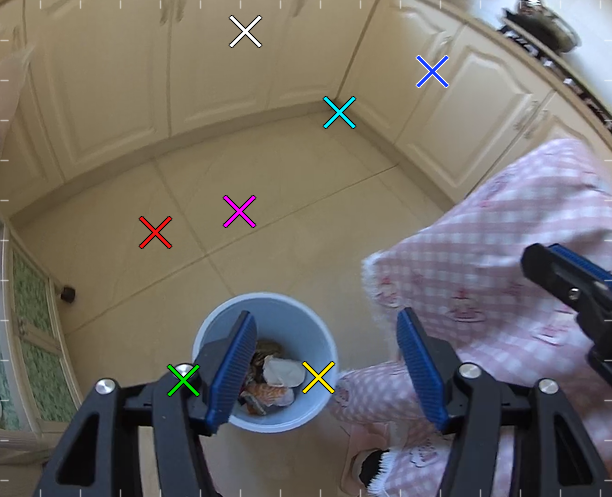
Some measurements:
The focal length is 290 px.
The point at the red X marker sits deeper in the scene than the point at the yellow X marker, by 28.3 centimeters.
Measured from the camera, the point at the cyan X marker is 137.2 centimeters away.
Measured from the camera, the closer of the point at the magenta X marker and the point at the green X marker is the point at the green X marker.
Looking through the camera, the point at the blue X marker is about 89.1 centimeters away.
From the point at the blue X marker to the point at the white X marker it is 72.2 centimeters.
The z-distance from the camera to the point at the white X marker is 72.3 centimeters.
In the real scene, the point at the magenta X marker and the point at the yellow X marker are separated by 59.7 centimeters, point to point.
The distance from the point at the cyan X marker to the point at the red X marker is 108.4 centimeters.
